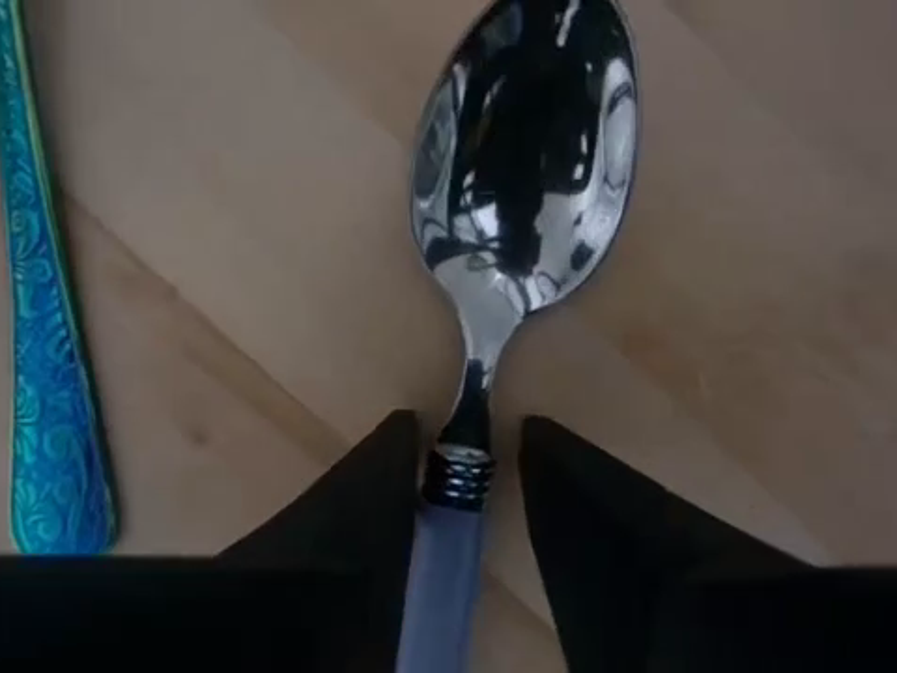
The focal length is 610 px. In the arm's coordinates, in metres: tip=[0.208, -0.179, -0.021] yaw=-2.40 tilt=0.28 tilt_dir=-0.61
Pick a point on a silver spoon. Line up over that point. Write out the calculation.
Silver spoon: pixel (524, 152)
Going straight down, the gripper lands at: (480, 448)
Error right in the picture ≈ 0.005 m
Error up in the picture ≈ 0.048 m
Picture right, in the arm's axes = (cos(yaw), sin(yaw)) = (cos(-2.40), sin(-2.40)) = (-0.737, -0.675)
Picture up, in the arm's axes = (-sin(yaw), cos(yaw)) = (0.675, -0.737)
Move = error right · picture right + error up · picture up = 0.005 · (-0.737, -0.675) + 0.048 · (0.675, -0.737) = (0.029, -0.039) m
Goal = tip + move = (0.208, -0.179) + (0.029, -0.039) = (0.237, -0.218) m
Length of the move = √(0.029² + (-0.039)²) = 0.049 m
Already lined up (within 0.02 m)? 0.049 ≥ 0.02, so no
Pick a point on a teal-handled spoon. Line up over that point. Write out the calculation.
Teal-handled spoon: pixel (45, 320)
Going straight down, the gripper lands at: (480, 448)
Error right in the picture ≈ -0.073 m
Error up in the picture ≈ 0.024 m
Picture right, in the arm's axes = (cos(yaw), sin(yaw)) = (cos(-2.40), sin(-2.40)) = (-0.737, -0.675)
Picture up, in the arm's axes = (-sin(yaw), cos(yaw)) = (0.675, -0.737)
Move = error right · picture right + error up · picture up = -0.073 · (-0.737, -0.675) + 0.024 · (0.675, -0.737) = (0.070, 0.032) m
Goal = tip + move = (0.208, -0.179) + (0.070, 0.032) = (0.278, -0.147) m
Length of the move = √(0.070² + 0.032²) = 0.077 m
Already lined up (within 0.02 m)? 0.077 ≥ 0.02, so no
